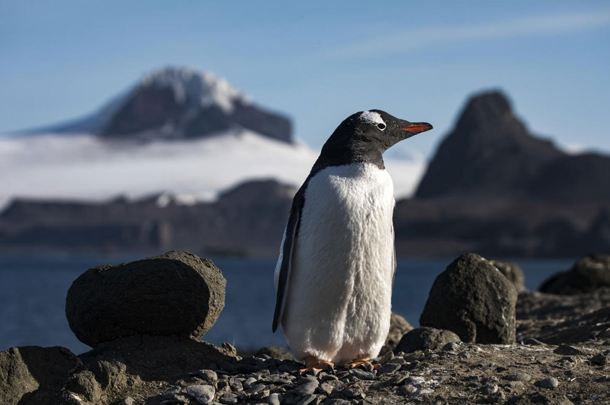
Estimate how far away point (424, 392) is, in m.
5.645
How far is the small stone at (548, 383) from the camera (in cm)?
566.0
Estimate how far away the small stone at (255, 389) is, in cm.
613.3
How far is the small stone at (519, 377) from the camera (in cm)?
578.5
